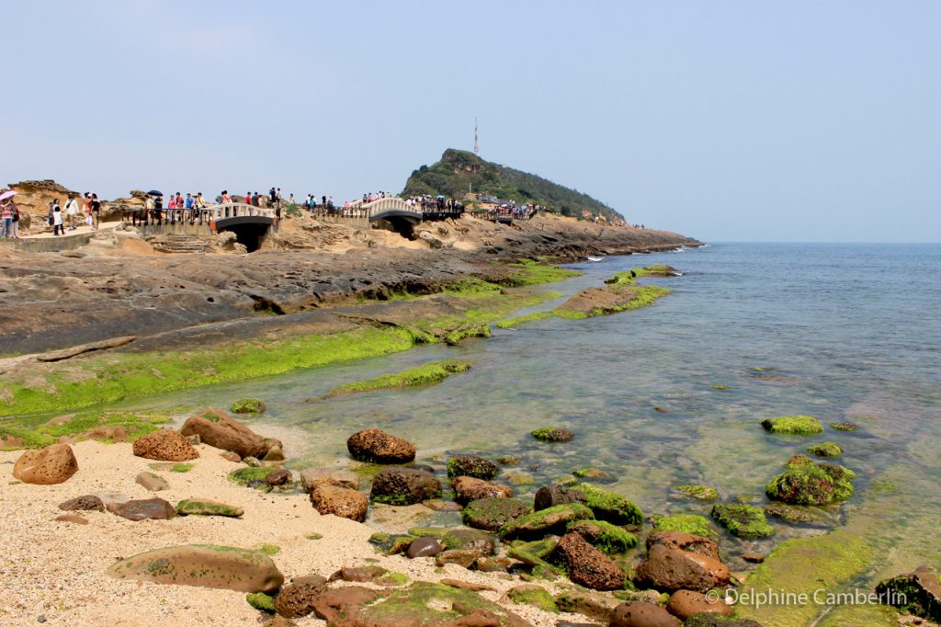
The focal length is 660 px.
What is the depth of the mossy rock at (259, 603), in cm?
671.1
